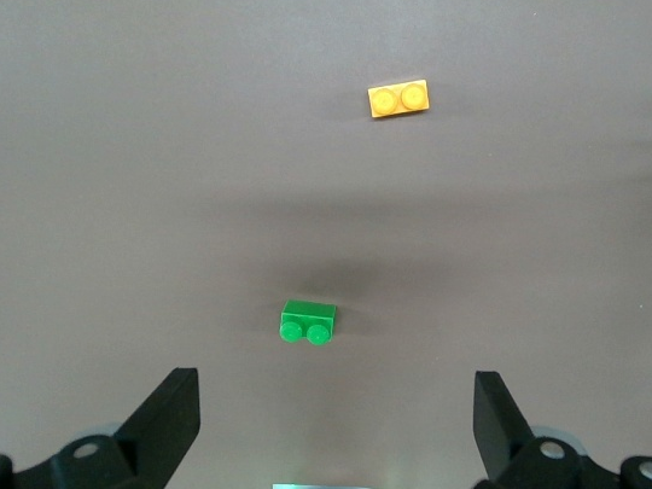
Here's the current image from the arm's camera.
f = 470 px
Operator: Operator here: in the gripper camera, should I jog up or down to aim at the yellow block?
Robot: up
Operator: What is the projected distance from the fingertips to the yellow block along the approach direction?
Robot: 356 mm
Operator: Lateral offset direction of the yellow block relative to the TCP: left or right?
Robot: right
